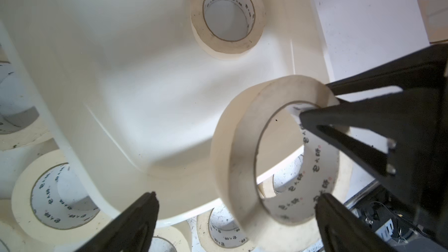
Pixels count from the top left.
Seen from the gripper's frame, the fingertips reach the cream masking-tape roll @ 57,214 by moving 242 millimeters to the left, 132 millimeters down and 76 millimeters forward.
